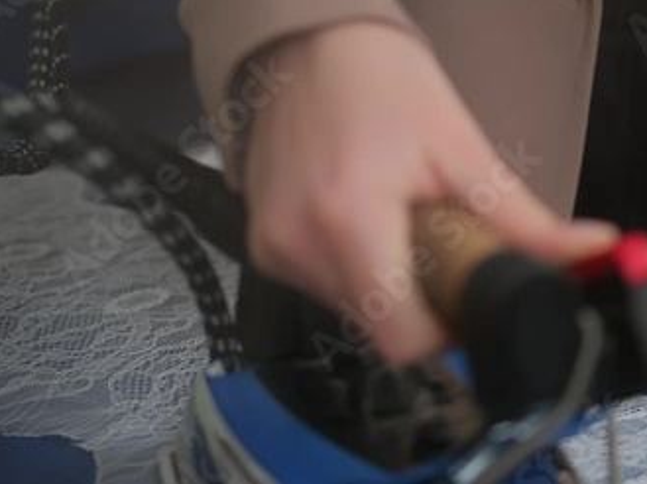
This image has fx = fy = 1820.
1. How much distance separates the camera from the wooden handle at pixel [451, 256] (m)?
About 0.799 metres from the camera.
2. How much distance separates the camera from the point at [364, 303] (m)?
About 0.813 metres from the camera.
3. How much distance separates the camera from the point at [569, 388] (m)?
About 0.789 metres from the camera.
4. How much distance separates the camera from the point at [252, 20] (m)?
About 0.958 metres from the camera.
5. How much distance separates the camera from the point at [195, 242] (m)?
About 1.144 metres from the camera.
